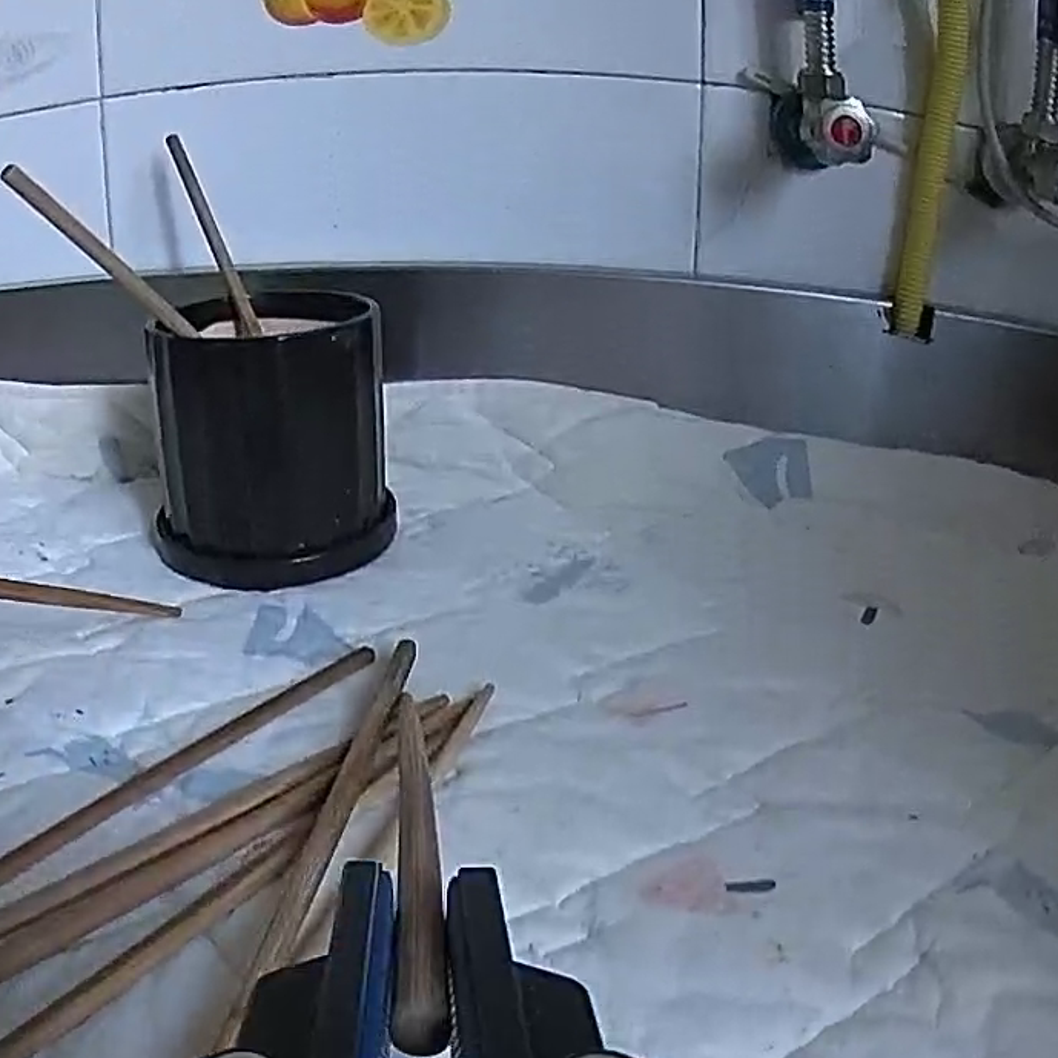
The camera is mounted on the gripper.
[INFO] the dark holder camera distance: 383 mm
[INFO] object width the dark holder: 98 mm
